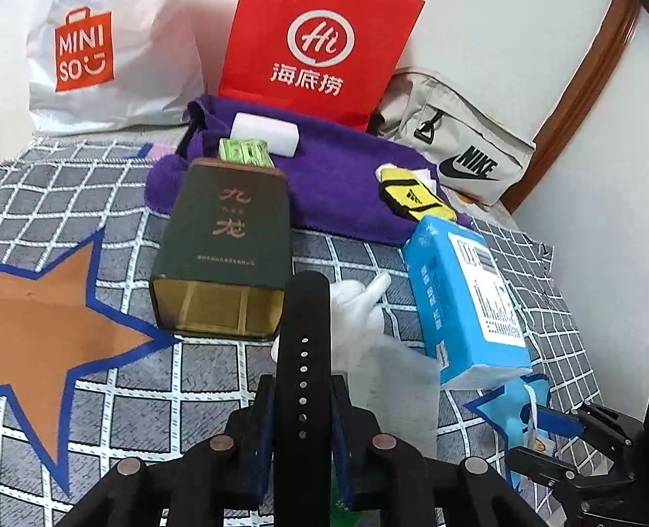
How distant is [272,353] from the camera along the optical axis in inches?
7.49

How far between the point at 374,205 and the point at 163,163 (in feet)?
0.761

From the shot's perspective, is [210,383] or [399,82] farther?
[399,82]

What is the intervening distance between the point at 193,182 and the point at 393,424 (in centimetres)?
21.7

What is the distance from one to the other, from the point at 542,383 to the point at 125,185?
495 mm

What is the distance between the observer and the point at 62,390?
0.395 feet

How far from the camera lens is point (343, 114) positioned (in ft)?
1.350

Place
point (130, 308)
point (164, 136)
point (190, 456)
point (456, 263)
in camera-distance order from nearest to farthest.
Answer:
point (190, 456) < point (130, 308) < point (456, 263) < point (164, 136)

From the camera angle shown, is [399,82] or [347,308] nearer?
[347,308]

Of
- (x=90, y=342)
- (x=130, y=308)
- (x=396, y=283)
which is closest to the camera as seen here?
(x=90, y=342)

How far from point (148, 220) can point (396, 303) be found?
0.231 m

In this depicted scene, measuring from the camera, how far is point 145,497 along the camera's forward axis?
49 mm

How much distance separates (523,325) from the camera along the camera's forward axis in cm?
31.9

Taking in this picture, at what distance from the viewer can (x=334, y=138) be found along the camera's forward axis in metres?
0.419

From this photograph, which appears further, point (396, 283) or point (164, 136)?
point (164, 136)

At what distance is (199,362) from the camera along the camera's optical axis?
0.566ft

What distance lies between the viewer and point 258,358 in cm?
18.8

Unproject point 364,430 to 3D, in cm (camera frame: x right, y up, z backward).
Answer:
(1.3, -5.0, -8.2)

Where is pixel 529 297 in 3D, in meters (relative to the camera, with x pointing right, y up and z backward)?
(0.309, -0.038, -0.382)

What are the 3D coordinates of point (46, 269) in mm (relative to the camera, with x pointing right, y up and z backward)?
(-211, 5, -162)

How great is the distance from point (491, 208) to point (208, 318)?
60.2 centimetres

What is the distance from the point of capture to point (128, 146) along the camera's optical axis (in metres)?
0.284

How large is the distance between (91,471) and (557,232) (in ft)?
2.861
